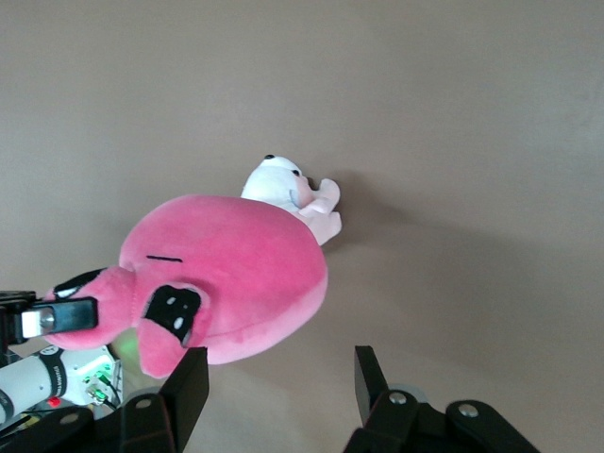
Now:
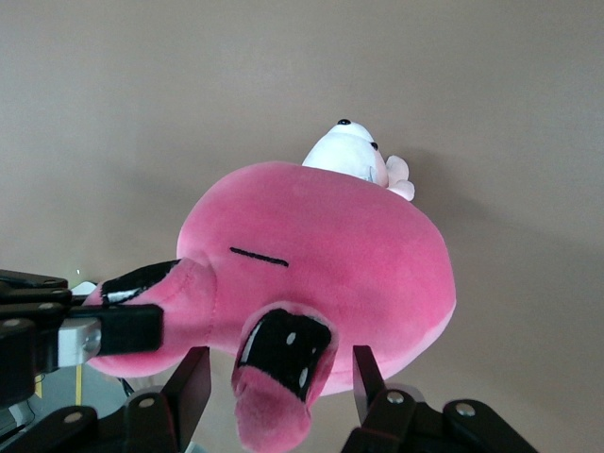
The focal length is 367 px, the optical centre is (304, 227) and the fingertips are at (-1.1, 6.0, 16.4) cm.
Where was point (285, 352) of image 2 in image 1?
[165, 308]
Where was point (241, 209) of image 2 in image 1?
[153, 229]
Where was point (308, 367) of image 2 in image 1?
[182, 317]
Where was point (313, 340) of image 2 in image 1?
[186, 301]
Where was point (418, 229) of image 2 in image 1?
[283, 229]
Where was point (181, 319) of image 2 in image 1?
[110, 305]
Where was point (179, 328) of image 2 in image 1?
[109, 312]
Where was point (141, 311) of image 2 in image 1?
[80, 301]
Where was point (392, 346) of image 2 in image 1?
[262, 311]
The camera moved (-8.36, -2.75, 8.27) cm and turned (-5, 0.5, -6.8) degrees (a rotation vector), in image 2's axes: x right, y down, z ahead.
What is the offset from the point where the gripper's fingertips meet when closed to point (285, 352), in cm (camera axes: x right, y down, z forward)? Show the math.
In image 1: (165, 308)
Lens distortion: small
Without the rotation = (165, 308) rotated by (5, -0.5, 6.8) degrees = (157, 258)
Disparity in x = 157 - 285 = -128 px
Pixels from centre = 157 - 304 = -147 px
Depth = (focal length · move right - pixels from centre · move ahead) / disparity = (367 · (-8.36) - (-147) · 8.27) / (-128) = (-3068.12 - (-1215.69)) / (-128) = -1852.43 / (-128) = 14.5 cm
Right of the camera = (x - centre x) · depth / focal length = (285 - 304) · 14.5 / 367 = -0.8 cm
Down from the camera = (y - centre y) · depth / focal length = (352 - 227) · 14.5 / 367 = 4.9 cm
From the fingertips = (right, down, depth) - fingertips = (-0.8, 4.9, 14.5) - (-1.1, 6.0, 16.4) = (0.3, -1.1, -1.9) cm
Is that point where the fingertips would close? maybe
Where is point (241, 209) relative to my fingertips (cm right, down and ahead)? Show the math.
In image 1: (153, 229)
Lens distortion: small
Without the rotation = (153, 229) rotated by (5, -0.5, 6.8) degrees = (151, 179)
Disparity in x = 151 - 241 = -90 px
Pixels from centre = 151 - 304 = -153 px
Depth = (focal length · move right - pixels from centre · move ahead) / disparity = (367 · (-8.36) - (-153) · 8.27) / (-90) = (-3068.12 - (-1265.31)) / (-90) = -1802.81 / (-90) = 20.0 cm
Right of the camera = (x - centre x) · depth / focal length = (241 - 304) · 20.0 / 367 = -3.4 cm
Down from the camera = (y - centre y) · depth / focal length = (209 - 227) · 20.0 / 367 = -1.0 cm
From the fingertips = (right, down, depth) - fingertips = (-3.4, -1.0, 20.0) - (-1.1, 6.0, 16.4) = (-2.3, -7.0, 3.6) cm
Is that point where the fingertips would close? no
